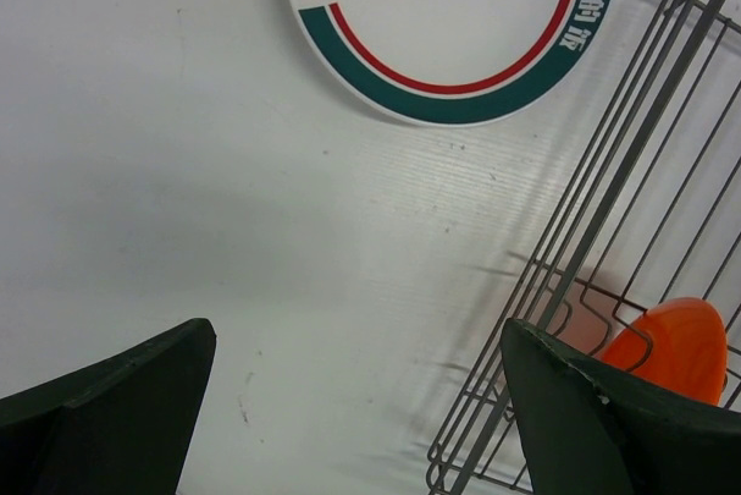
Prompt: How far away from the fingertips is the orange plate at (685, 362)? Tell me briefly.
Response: 0.210 metres.

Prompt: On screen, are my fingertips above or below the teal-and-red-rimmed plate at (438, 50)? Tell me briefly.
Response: The fingertips appear below the teal-and-red-rimmed plate at (438, 50) in the photo.

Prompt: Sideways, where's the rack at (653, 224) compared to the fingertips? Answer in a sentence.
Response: It's 0.213 metres to the right.

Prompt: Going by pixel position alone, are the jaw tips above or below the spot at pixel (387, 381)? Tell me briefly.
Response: The jaw tips appear above the spot at pixel (387, 381) in the image.

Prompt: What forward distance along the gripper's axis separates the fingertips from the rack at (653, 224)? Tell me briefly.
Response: Estimated 0.169 metres.

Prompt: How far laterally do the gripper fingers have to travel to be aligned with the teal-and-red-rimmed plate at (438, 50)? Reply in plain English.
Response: Roughly 0.047 metres to the right for the teal-and-red-rimmed plate at (438, 50).

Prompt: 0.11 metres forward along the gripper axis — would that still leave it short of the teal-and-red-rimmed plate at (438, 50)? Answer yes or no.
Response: yes

